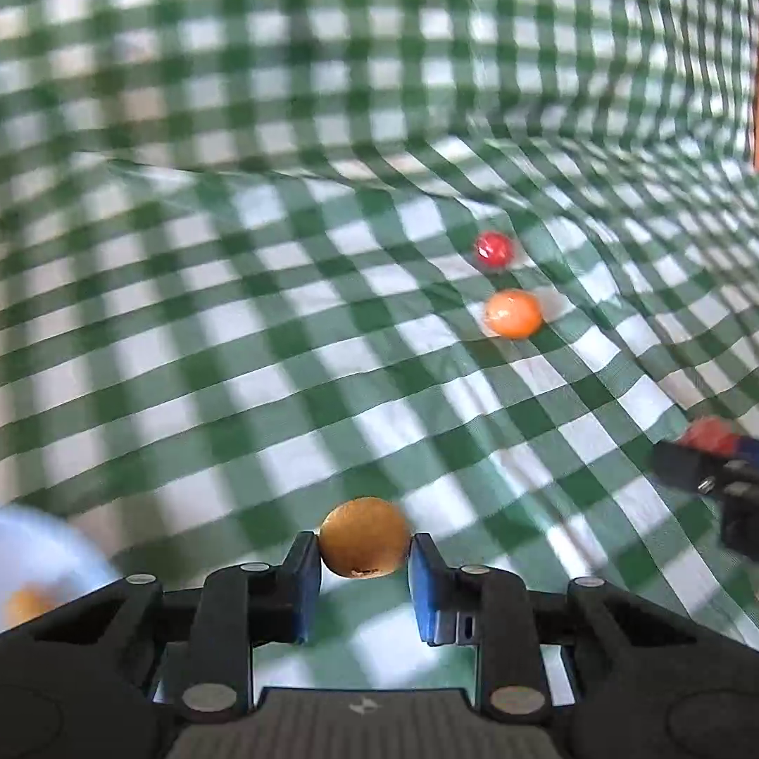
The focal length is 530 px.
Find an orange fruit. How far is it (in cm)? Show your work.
Position in the image: (513, 312)
Edge pixels: (513, 289), (513, 339)
Span in pixels = 339 − 289 = 50 px
True span ≈ 3.6 cm
Depth = focal length × true span ÷ span in pixels = 530 × 3.6 ÷ 50 = 38.2 cm
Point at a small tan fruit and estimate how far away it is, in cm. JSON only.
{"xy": [365, 538], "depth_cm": 13.5}
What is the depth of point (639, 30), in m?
0.489
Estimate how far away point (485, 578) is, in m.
0.099
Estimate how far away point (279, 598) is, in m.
0.097
